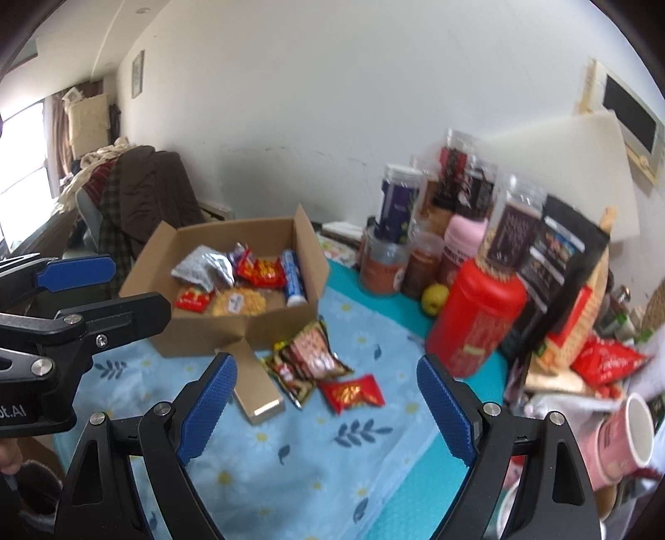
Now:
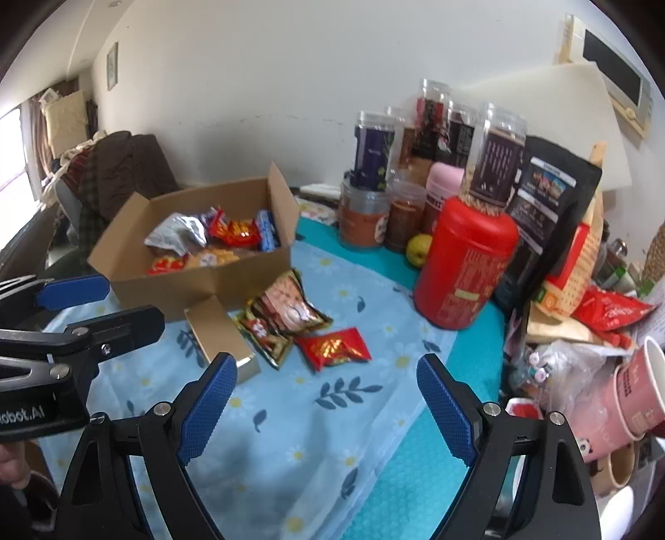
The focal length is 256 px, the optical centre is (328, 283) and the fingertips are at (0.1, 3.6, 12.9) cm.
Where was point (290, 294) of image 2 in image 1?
[317, 344]
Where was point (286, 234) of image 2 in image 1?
[315, 287]
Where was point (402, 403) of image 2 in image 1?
[409, 444]
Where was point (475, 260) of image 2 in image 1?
[484, 321]
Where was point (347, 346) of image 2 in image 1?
[365, 392]
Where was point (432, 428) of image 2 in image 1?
[432, 466]
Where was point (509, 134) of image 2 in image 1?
[527, 208]
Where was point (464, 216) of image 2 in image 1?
[478, 281]
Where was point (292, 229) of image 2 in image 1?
[321, 285]
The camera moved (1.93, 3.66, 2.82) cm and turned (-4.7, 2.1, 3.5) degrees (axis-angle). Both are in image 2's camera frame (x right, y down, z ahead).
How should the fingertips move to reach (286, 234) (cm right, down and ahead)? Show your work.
In image 1: (315, 287)
Lens distortion: small
Without the rotation = (315, 287) rotated by (4.7, -2.1, -3.5) degrees = (305, 267)
Disparity in y = 267 - 234 = 33 px
Pixels from centre = 267 - 283 = -16 px
Depth = (focal length × move down - pixels from centre × move ahead) / disparity = (256 × 3.66 - (-16) × 2.82) / 33 = (936.96 - (-45.12)) / 33 = 982.08 / 33 = 29.8 cm
Right of the camera = (x - centre x) × depth / focal length = (286 - 328) × 29.8 / 256 = -4.9 cm
Down from the camera = (y - centre y) × depth / focal length = (234 - 283) × 29.8 / 256 = -5.7 cm
From the fingertips = (right, down, depth) - fingertips = (-4.9, -5.7, 29.8) - (0.1, 3.6, 12.9) = (-5.0, -9.3, 16.9) cm
Between the fingers? no
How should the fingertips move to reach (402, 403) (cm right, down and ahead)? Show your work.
In image 1: (409, 444)
Lens distortion: too large to triangulate
Depth by eye ≈ 21.8 cm
Right of the camera ≈ 7.1 cm
Down from the camera ≈ 11.5 cm
From the fingertips = (right, down, depth) - fingertips = (7.1, 11.5, 21.8) - (0.1, 3.6, 12.9) = (7.0, 7.9, 8.9) cm
Between the fingers? no
